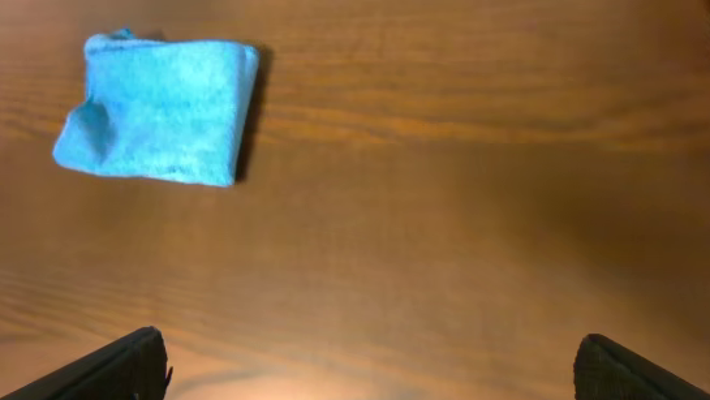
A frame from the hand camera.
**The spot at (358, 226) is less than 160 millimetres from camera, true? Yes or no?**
No.

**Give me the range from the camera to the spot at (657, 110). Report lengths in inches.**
Approx. 11.7 inches.

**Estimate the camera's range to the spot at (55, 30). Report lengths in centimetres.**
Approx. 47.7 centimetres.

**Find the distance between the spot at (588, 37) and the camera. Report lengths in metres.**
Approx. 0.327 metres.

